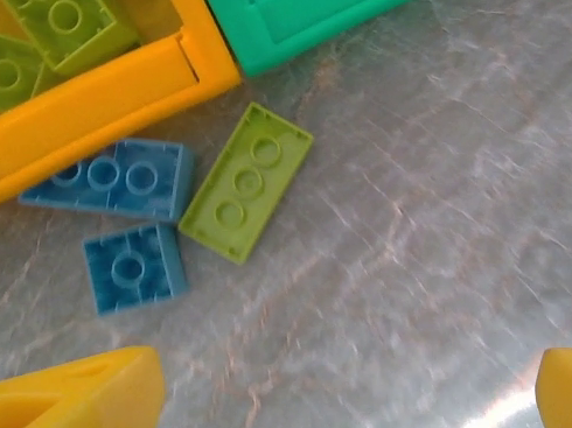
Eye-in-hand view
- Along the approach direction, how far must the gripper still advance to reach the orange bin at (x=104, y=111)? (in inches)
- 4.0 inches.
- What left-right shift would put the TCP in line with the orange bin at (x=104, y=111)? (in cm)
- Close to 9.4 centimetres to the left.
